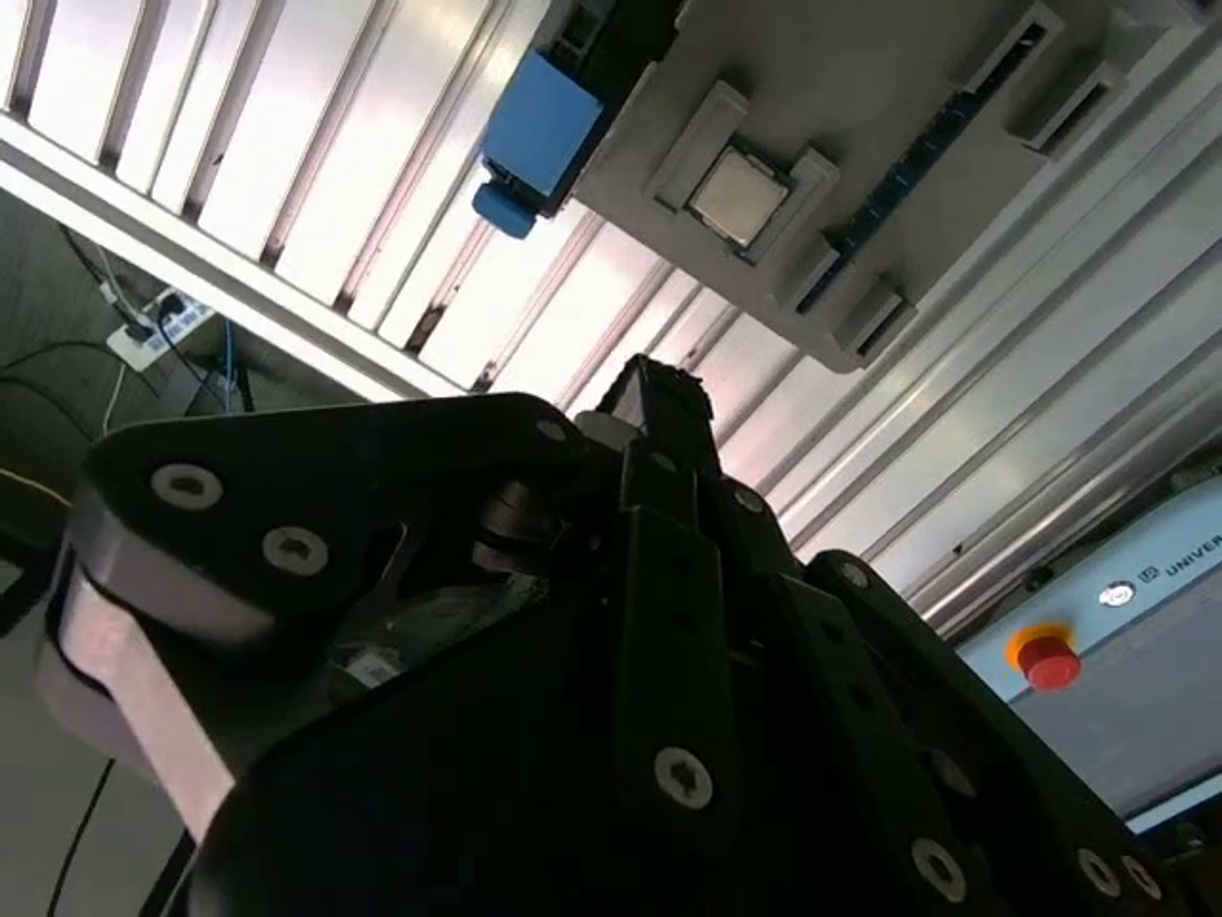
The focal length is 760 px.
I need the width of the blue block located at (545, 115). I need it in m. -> My estimate is 0.021 m.
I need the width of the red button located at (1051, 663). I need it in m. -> My estimate is 0.027 m.
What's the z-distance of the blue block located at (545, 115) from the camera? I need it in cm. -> Roughly 18.0 cm.
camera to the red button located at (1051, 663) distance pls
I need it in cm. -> I'd say 40.2 cm.
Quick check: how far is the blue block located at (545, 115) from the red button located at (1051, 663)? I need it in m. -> Somewhere around 0.387 m.
